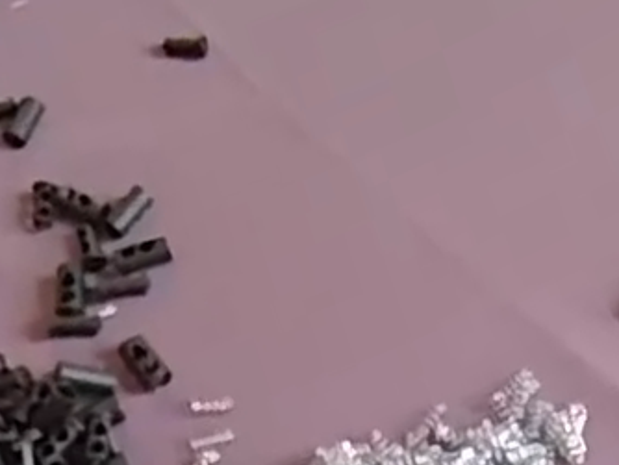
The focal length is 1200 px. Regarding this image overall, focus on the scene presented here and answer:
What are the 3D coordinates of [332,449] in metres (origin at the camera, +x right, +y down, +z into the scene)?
(0.007, 0.064, 0.355)

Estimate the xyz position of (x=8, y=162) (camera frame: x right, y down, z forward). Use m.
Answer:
(-0.106, -0.025, 0.432)

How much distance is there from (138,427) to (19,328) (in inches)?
2.11

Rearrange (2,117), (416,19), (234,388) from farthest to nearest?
(416,19)
(2,117)
(234,388)

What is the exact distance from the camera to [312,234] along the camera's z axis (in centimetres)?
41.5

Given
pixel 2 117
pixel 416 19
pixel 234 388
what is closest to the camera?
pixel 234 388

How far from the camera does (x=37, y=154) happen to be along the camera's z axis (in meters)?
0.433

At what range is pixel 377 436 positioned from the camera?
1.190 ft

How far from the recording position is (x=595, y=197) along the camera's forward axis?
16.62 inches

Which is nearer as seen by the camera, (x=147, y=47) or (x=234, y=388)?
(x=234, y=388)

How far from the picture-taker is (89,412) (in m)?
0.360

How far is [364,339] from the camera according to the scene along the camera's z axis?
0.391m

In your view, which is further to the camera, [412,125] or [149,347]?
[412,125]

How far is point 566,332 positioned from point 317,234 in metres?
0.091

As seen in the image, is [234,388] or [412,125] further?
[412,125]

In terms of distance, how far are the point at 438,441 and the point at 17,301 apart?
0.478ft

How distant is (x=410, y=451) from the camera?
356 mm

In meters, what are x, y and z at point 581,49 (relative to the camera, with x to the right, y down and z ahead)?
(0.107, -0.072, 0.478)

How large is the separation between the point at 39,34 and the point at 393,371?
19.8 centimetres

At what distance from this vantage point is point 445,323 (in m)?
0.394

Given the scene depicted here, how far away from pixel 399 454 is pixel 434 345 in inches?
1.82

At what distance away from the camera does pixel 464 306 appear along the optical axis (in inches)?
15.61

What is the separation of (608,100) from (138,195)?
0.599ft
